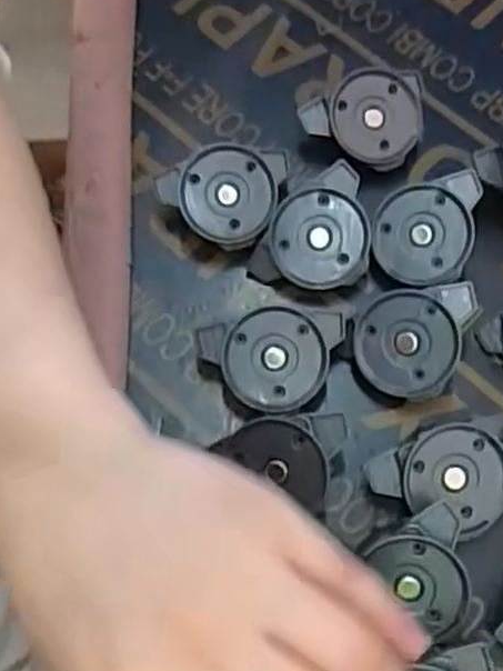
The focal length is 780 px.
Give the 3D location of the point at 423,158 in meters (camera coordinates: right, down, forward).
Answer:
(0.082, -0.084, 0.373)

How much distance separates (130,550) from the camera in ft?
0.66

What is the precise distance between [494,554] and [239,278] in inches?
6.23

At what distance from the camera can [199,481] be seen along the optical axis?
0.22m

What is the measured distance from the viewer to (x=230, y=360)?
0.32 m

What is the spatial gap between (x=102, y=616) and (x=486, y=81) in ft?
1.04

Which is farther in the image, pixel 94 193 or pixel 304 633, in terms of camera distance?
pixel 94 193

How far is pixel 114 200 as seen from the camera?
1.205ft

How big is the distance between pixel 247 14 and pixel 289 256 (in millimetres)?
150

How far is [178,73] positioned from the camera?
39.7 centimetres

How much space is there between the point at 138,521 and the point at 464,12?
1.074 ft

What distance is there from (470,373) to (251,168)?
131 millimetres

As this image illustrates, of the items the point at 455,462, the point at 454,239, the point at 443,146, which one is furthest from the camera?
the point at 443,146

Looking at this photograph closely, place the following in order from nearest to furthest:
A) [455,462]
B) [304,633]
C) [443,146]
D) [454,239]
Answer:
[304,633]
[455,462]
[454,239]
[443,146]

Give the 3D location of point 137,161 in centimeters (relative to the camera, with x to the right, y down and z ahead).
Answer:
(-5.5, -8.3, 37.9)

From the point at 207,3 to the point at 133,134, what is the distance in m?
0.09

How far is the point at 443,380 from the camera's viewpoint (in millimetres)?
313

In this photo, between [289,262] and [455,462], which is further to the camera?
[289,262]

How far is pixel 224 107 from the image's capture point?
0.39 meters

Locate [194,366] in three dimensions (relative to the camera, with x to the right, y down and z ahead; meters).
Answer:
(-0.024, 0.013, 0.337)

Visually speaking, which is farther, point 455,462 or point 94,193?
point 94,193

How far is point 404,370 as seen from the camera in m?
0.32

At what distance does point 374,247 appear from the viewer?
0.34 meters
